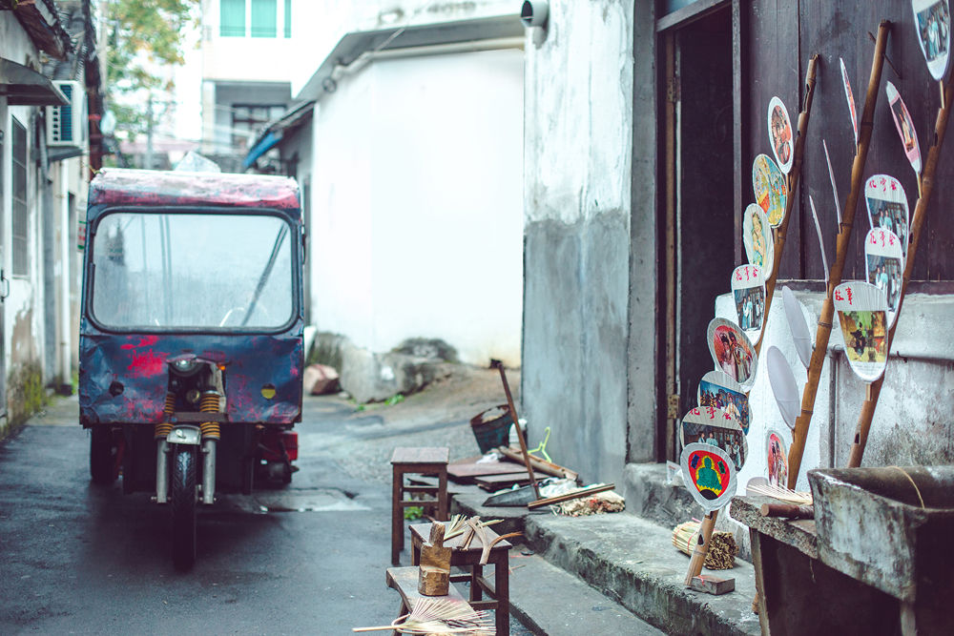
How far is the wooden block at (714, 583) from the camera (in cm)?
440.6
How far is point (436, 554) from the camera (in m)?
3.941
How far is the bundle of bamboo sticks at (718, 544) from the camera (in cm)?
477.3
